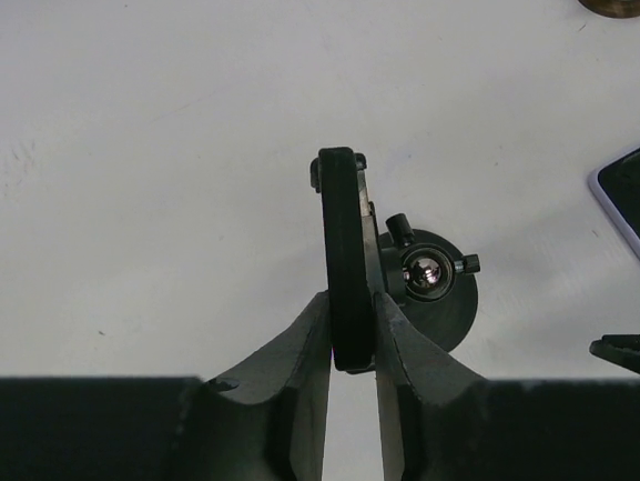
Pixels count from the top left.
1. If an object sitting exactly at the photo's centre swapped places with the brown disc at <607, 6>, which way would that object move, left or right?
Right
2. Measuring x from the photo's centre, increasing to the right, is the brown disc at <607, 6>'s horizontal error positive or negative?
Positive
